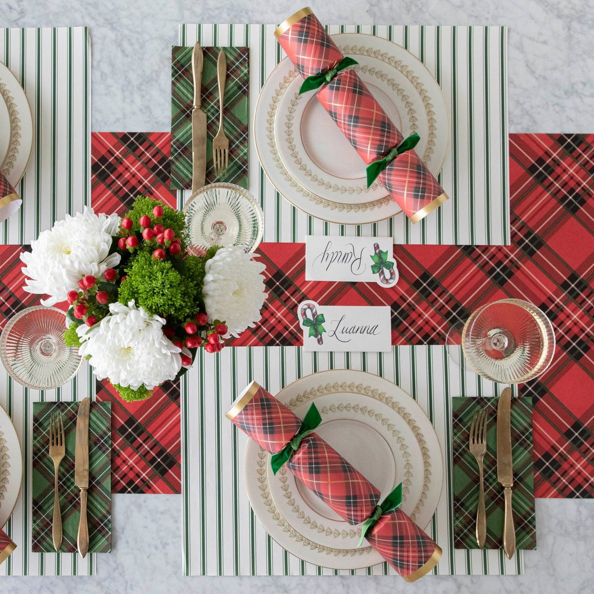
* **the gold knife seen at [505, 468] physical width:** 21 millimeters
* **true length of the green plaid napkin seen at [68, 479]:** 205 millimeters
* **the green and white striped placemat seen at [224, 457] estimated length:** 450 millimeters
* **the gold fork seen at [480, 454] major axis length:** 189 millimeters
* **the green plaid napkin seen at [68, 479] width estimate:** 106 millimeters
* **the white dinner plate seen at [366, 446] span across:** 266 millimeters
